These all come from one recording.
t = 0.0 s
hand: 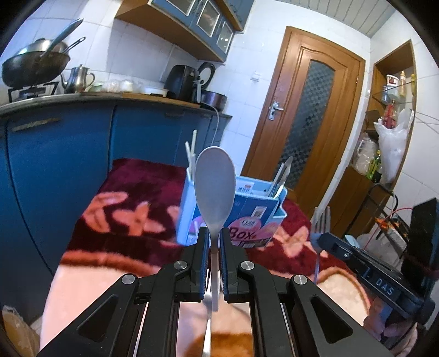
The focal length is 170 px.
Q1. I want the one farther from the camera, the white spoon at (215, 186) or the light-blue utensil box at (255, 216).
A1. the light-blue utensil box

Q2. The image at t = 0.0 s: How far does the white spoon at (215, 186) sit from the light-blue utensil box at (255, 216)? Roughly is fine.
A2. about 165 millimetres

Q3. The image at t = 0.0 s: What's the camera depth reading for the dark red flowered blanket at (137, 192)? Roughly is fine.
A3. about 353 millimetres

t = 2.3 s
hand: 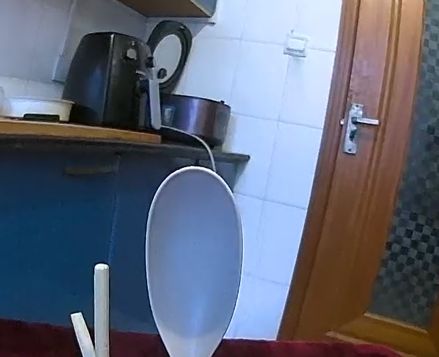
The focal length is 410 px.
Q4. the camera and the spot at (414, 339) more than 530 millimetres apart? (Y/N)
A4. Y

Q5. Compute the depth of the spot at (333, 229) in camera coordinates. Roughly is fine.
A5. about 1412 millimetres

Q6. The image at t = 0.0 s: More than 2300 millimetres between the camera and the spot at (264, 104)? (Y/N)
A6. N

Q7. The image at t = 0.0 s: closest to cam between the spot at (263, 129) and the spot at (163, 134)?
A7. the spot at (163, 134)

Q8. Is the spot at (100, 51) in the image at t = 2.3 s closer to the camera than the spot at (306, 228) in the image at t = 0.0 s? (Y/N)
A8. N

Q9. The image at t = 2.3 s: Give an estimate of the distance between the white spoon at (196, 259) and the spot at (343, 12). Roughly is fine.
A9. about 1514 millimetres

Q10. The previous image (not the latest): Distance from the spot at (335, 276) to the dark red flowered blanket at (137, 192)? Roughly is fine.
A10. about 484 millimetres

